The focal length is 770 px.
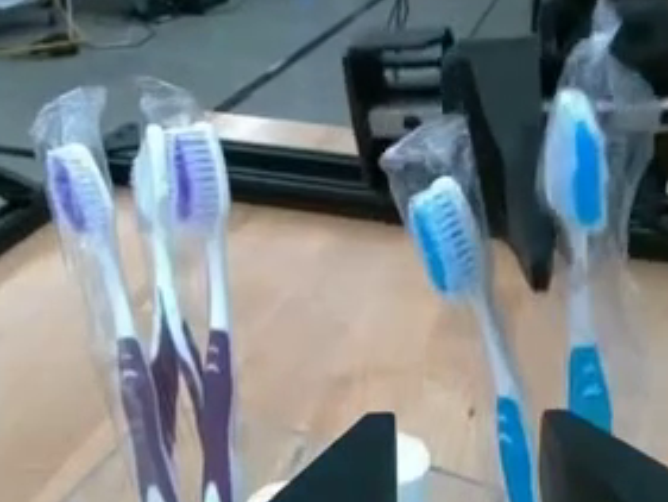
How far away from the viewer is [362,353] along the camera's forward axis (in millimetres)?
423

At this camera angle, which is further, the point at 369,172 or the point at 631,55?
the point at 369,172

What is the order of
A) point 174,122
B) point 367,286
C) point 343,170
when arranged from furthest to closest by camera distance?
point 343,170
point 367,286
point 174,122

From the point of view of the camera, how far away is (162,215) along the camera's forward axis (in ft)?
0.806

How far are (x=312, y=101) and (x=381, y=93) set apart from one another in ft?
10.022

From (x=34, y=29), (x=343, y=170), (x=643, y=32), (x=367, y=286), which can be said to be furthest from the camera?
(x=34, y=29)

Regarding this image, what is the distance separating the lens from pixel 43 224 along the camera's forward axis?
0.560 meters

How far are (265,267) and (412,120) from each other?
10.24 inches

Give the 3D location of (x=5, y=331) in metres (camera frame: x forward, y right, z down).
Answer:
(0.449, -0.186, 0.047)

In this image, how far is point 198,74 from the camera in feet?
11.860

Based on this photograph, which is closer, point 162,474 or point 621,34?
point 621,34

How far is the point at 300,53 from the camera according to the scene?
3870 millimetres

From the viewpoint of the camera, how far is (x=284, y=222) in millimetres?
560

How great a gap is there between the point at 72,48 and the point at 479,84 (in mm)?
4130

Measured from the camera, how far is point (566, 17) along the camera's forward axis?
0.790 ft

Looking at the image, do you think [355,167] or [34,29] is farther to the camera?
[34,29]

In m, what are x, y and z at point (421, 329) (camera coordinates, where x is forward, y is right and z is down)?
(0.442, 0.051, 0.046)

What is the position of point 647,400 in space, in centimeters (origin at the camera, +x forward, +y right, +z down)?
(38.1, 16.2, 7.7)

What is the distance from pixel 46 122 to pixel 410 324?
24.9 cm

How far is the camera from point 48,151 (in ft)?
0.816

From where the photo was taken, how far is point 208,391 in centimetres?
24.9

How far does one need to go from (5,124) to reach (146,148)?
10.316ft

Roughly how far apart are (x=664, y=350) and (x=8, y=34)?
14.383 ft
